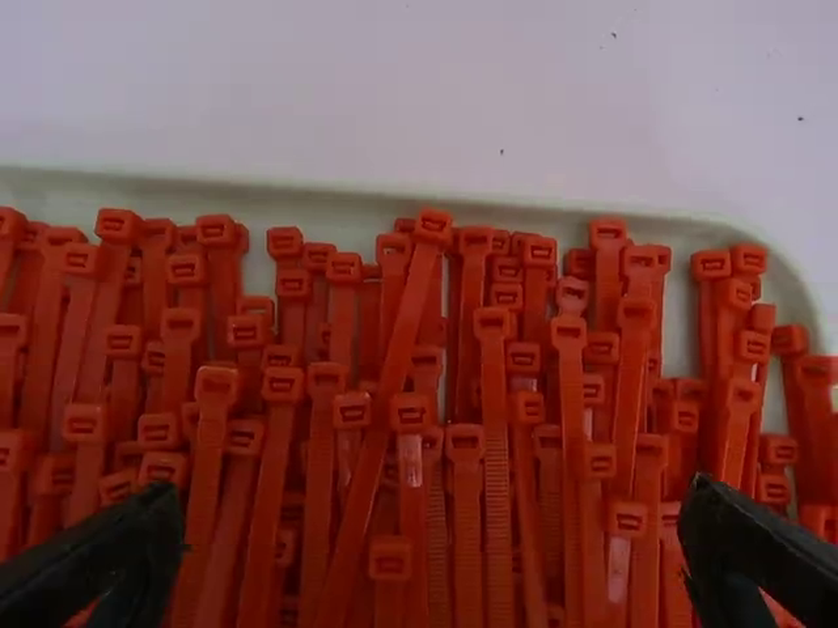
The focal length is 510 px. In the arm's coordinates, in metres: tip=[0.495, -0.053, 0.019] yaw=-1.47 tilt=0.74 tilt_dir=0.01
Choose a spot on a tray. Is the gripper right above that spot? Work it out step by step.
Tray: at (393, 198)
Spot straight below the gripper: (424, 497)
Offset right in the picture ≈ -0.008 m
Offset up in the picture ≈ 0.079 m
Picture right, in the arm's axes = (cos(yaw), sin(yaw)) = (cos(-1.47), sin(-1.47)) = (0.101, -0.995)
Picture up, in the arm's axes = (-sin(yaw), cos(yaw)) = (0.995, 0.101)
Move = offset right * picture right + offset up * picture up = -0.008 * (0.101, -0.995) + 0.079 * (0.995, 0.101) = (0.078, 0.016) m
New position = tip + move = (0.495, -0.053) + (0.078, 0.016) = (0.573, -0.037) m
Length of the move = sqrt(0.078^2 + 0.016^2) = 0.080 m
Lined up (within 0.02 m)? 0.080 >= 0.02, so no
